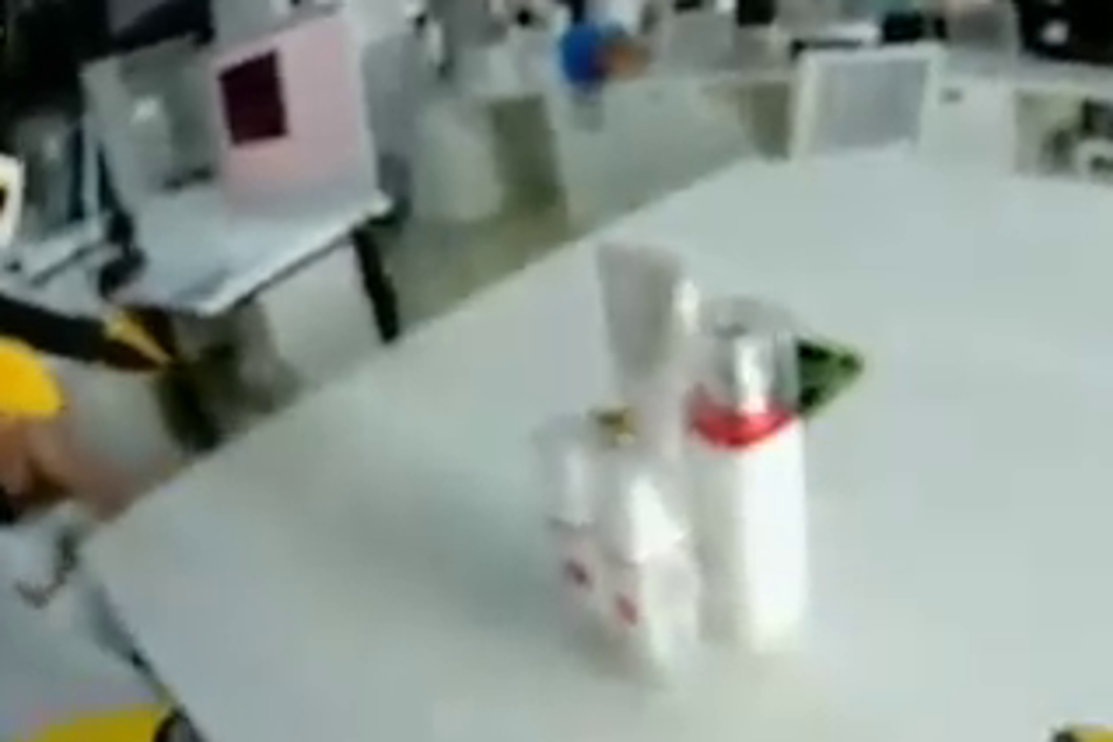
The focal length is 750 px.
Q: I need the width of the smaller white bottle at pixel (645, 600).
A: I'd estimate 36 mm.
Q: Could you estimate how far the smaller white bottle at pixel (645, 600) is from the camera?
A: Estimated at 300 mm.
